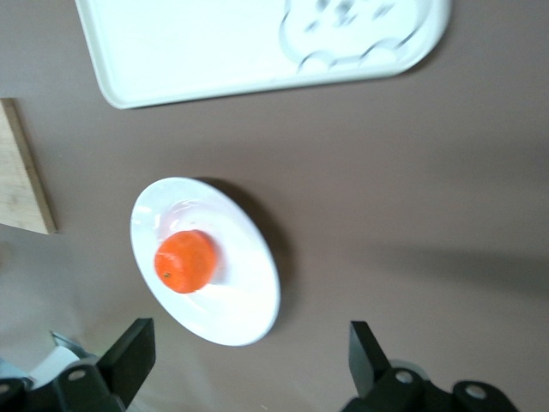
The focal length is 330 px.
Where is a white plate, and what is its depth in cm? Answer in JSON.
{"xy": [233, 311], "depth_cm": 40.9}
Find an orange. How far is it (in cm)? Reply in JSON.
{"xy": [185, 259], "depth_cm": 36.8}
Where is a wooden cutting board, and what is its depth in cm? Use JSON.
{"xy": [23, 206], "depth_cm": 60.0}
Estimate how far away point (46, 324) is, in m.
0.78
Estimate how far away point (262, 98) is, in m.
0.31
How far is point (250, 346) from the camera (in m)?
0.44
